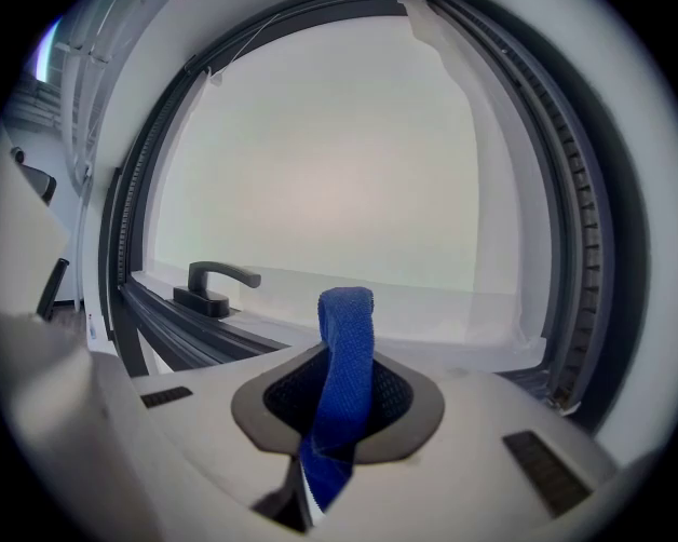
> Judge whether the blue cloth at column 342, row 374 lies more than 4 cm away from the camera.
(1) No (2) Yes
(2) Yes
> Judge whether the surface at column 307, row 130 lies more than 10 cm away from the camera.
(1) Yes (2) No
(1) Yes
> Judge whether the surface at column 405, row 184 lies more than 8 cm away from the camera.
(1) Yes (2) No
(1) Yes
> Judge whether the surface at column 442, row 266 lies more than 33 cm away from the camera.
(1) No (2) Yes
(1) No
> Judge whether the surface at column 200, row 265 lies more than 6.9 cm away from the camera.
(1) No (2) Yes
(2) Yes
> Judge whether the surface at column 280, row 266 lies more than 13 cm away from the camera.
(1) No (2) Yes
(2) Yes
